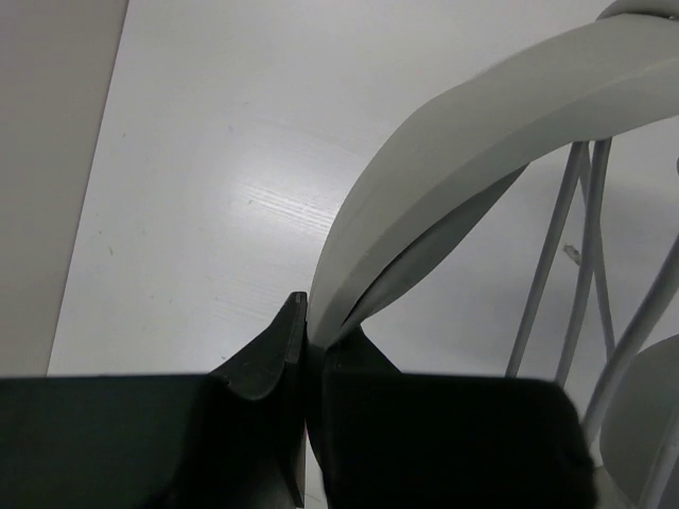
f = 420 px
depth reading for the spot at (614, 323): 420 millimeters.
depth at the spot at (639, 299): 416 millimeters.
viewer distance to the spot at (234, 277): 470 millimeters.
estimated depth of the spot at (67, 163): 456 millimeters.
